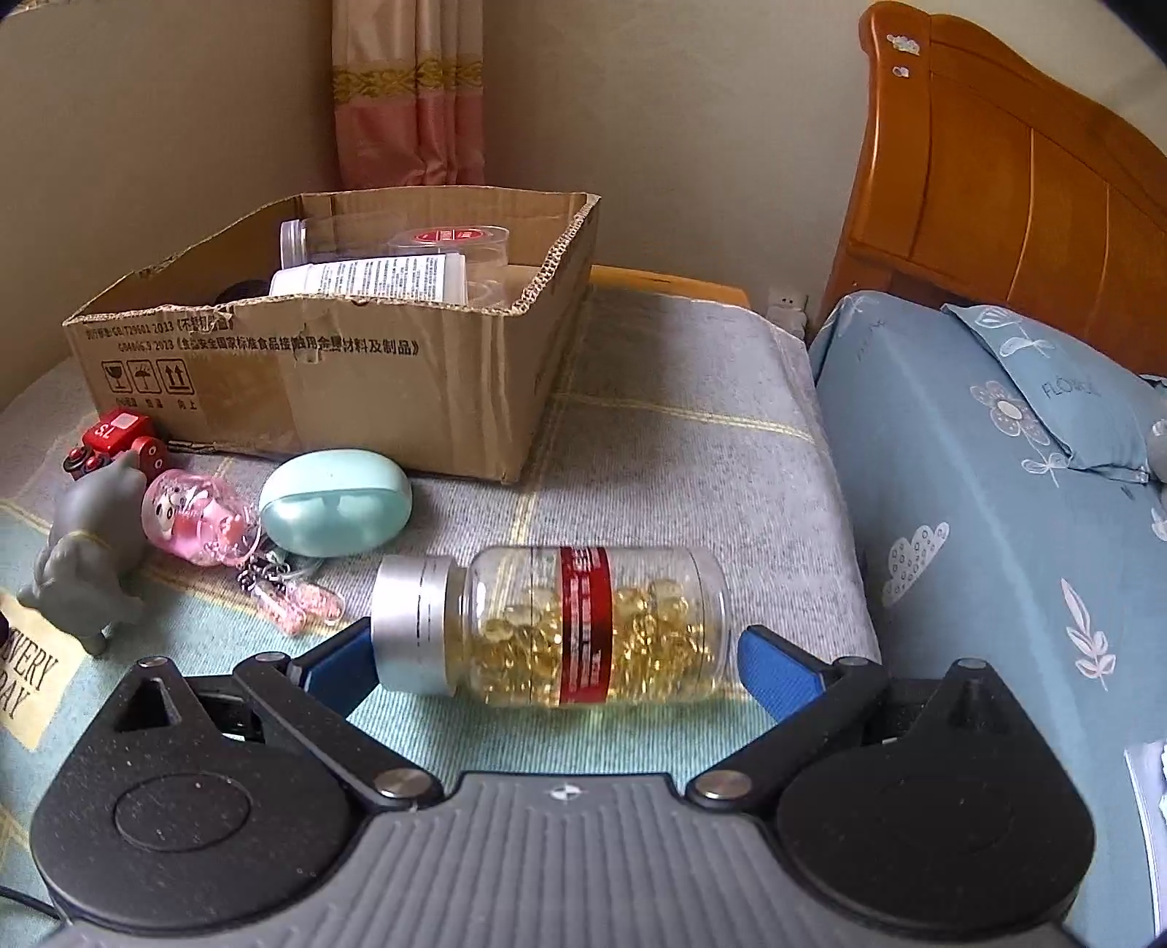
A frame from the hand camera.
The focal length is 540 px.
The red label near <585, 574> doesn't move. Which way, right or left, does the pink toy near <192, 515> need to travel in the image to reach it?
Right.
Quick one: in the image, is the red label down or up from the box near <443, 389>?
Down.
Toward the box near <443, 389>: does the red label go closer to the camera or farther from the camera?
Farther.
